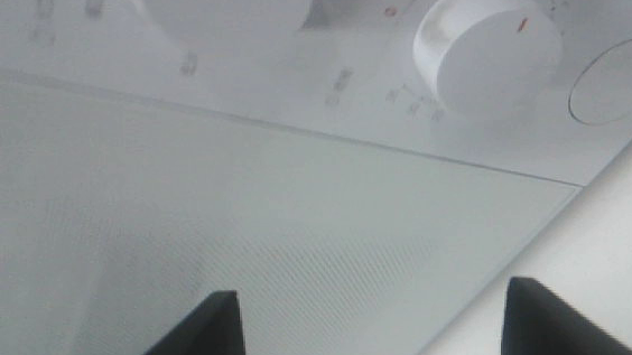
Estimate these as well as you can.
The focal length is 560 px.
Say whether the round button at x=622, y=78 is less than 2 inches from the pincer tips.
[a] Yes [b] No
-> b
